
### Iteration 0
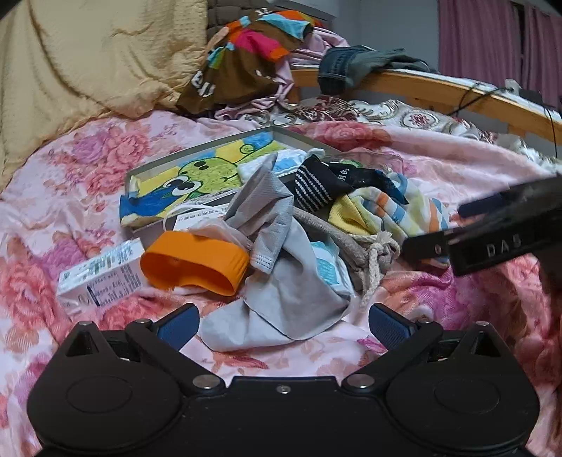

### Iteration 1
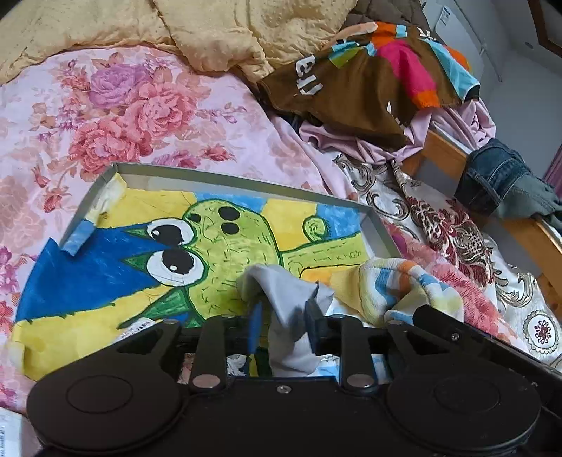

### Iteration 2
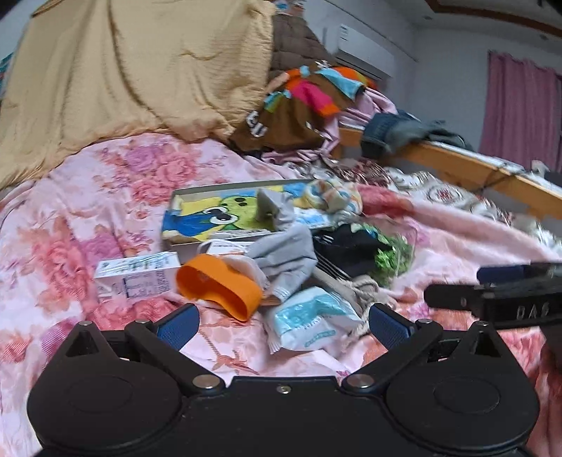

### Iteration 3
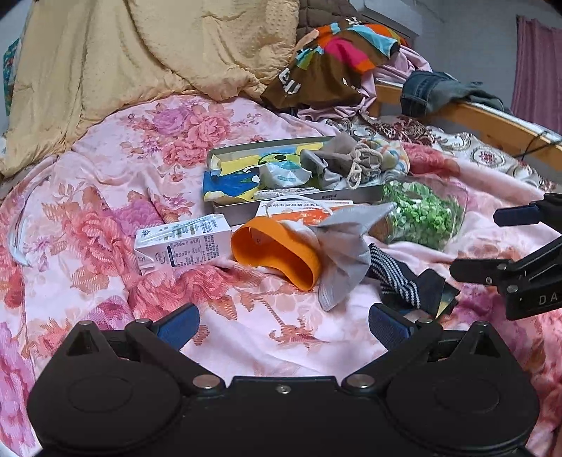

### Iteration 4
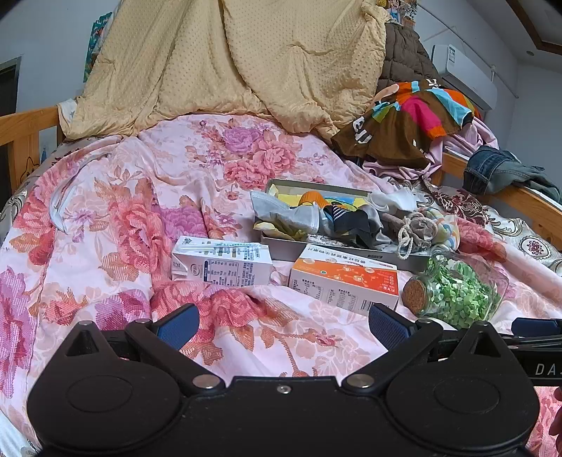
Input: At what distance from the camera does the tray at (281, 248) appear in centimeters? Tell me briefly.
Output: Roughly 36.6 cm.
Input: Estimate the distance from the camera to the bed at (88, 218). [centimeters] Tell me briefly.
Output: That's 22.8 cm.
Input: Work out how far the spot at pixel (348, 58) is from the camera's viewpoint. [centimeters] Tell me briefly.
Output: The depth is 81.8 cm.
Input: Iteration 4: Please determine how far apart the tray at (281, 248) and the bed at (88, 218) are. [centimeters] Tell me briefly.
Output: About 25.4 cm.
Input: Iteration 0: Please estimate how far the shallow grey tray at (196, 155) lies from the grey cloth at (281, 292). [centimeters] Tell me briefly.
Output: roughly 45.7 cm
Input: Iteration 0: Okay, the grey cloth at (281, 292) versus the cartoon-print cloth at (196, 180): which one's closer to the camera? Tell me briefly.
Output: The grey cloth is the nearer one.
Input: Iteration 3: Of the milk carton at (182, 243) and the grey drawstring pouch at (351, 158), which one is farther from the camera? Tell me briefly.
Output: My answer is the grey drawstring pouch.
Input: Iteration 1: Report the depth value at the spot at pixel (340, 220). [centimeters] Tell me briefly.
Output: 35.3 cm from the camera.
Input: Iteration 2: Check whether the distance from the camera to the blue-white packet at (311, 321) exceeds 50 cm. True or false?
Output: false
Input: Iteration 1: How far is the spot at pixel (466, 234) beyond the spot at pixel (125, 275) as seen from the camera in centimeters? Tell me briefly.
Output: Just about 11.2 cm.
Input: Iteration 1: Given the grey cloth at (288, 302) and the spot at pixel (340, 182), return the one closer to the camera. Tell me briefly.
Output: The nearer one is the grey cloth at (288, 302).
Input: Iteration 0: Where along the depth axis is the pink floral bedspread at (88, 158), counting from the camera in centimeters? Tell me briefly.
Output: Maybe 53.0 cm.
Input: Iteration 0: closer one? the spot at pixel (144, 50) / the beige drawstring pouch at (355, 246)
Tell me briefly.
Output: Closer: the beige drawstring pouch at (355, 246)
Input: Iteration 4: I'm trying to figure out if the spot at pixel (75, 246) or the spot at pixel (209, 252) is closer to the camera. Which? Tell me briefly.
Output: The spot at pixel (75, 246) is nearer the lens.
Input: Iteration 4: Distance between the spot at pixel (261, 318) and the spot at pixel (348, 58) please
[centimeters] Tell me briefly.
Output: Close to 101.2 cm.
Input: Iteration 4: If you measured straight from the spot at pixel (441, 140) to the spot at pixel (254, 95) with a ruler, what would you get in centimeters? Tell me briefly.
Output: About 63.9 cm.
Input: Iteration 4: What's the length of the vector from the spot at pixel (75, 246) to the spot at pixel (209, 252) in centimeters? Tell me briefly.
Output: My estimate is 14.8 cm.
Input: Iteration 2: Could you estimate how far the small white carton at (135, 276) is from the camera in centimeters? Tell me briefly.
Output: 27.2 cm from the camera.
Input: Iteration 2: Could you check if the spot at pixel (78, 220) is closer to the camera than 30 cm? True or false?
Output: false
